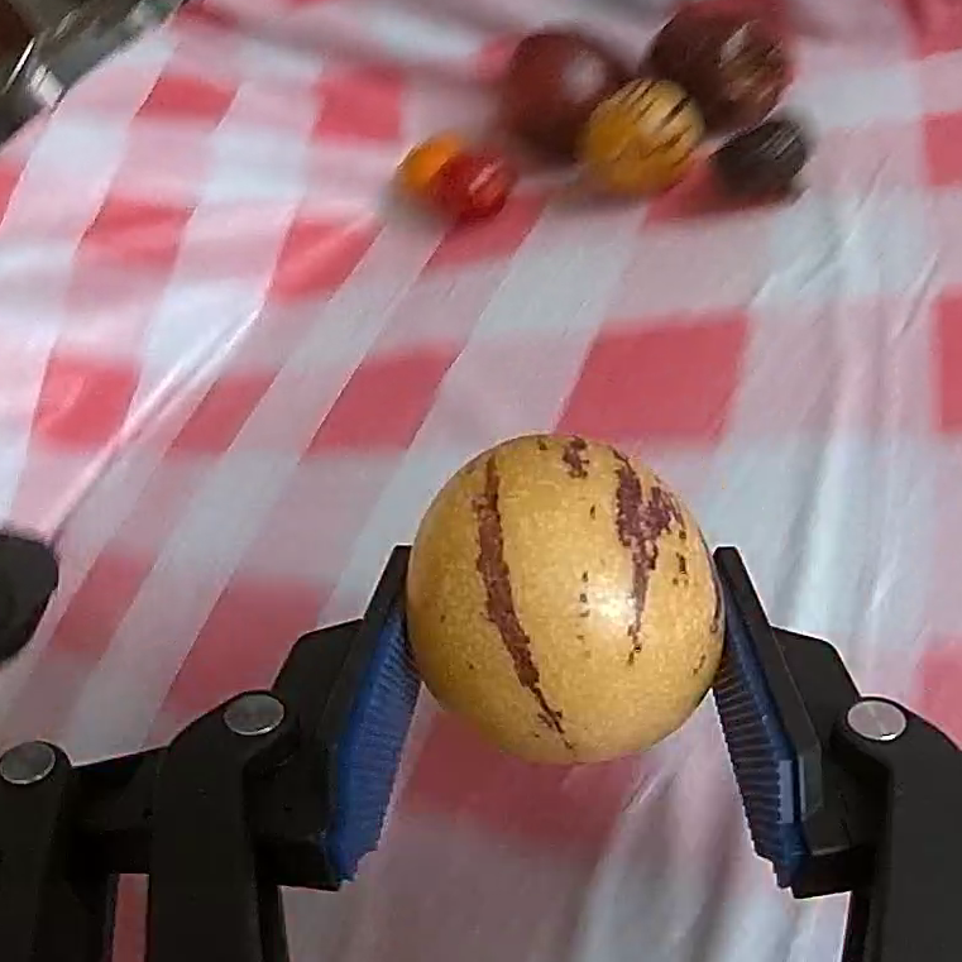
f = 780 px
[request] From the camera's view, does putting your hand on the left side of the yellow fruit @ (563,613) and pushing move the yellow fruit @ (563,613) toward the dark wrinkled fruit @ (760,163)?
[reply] Yes.
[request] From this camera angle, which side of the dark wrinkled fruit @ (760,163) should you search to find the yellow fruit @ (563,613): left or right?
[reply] Left.
